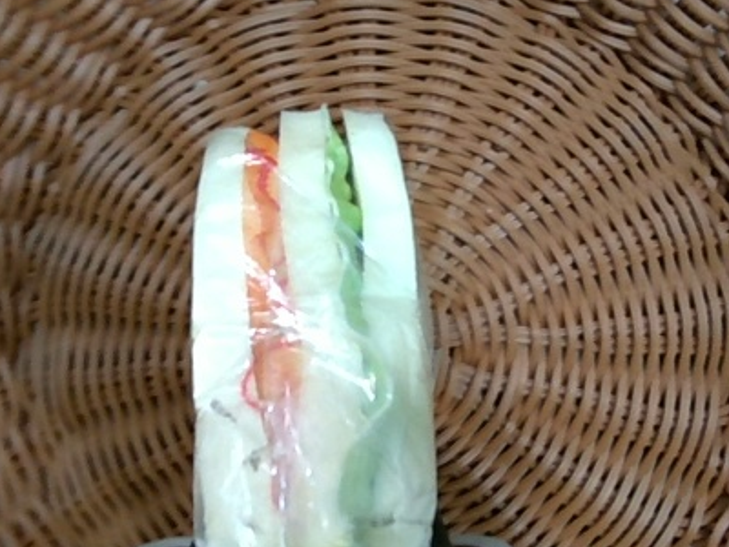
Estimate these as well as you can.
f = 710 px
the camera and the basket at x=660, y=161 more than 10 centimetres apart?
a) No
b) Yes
b
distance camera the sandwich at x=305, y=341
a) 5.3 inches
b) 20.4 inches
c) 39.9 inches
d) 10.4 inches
a
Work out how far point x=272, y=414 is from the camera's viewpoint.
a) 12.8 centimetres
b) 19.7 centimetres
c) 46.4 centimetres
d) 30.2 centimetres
a
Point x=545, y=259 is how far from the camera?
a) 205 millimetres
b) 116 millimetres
a
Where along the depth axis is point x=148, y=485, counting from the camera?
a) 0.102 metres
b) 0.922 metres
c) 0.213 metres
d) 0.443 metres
c
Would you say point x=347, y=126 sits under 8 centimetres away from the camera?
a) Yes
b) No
b
